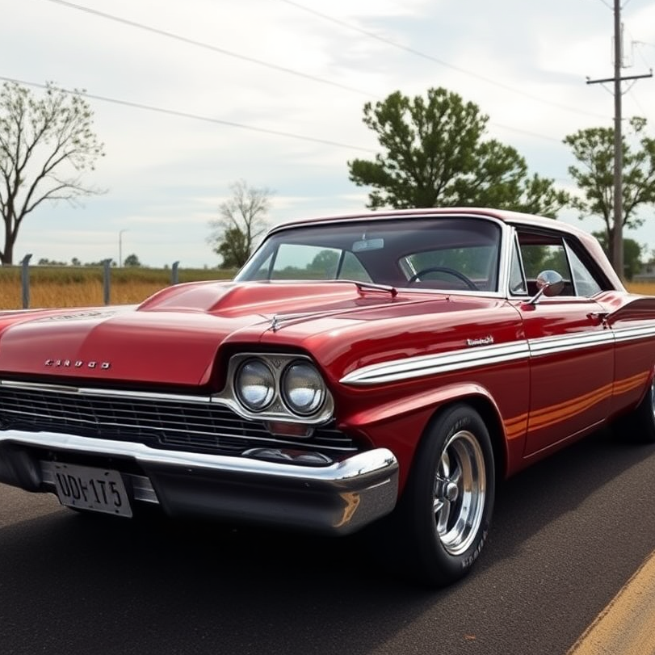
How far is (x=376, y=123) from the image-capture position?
4483 centimetres

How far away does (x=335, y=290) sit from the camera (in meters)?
3.75

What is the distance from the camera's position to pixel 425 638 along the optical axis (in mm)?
2717

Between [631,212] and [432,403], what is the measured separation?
53.5 meters

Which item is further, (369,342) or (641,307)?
(641,307)

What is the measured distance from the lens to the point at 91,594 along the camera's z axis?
307cm

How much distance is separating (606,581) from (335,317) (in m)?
1.42

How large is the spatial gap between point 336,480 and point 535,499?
210 centimetres

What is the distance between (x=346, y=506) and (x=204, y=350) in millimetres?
675

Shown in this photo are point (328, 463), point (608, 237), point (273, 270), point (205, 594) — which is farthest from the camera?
point (608, 237)

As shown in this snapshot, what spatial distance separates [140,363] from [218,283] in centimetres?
119

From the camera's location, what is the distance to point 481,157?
44710 millimetres

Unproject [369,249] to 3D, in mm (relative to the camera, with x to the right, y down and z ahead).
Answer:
(207, -384, 4210)

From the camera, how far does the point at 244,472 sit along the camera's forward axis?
8.48 ft

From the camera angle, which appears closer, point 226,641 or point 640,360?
point 226,641

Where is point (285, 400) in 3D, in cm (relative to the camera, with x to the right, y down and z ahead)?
(-13, 23, 267)

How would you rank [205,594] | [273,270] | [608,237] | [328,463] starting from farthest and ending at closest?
1. [608,237]
2. [273,270]
3. [205,594]
4. [328,463]

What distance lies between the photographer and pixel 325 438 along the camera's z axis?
2702 mm

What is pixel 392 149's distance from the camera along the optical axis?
1757 inches

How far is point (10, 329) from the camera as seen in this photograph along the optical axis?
3.33 meters

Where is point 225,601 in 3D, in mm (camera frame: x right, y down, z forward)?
(-354, 952, 3000)

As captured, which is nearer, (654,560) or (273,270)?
(654,560)

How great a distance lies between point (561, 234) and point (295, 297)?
2.01m
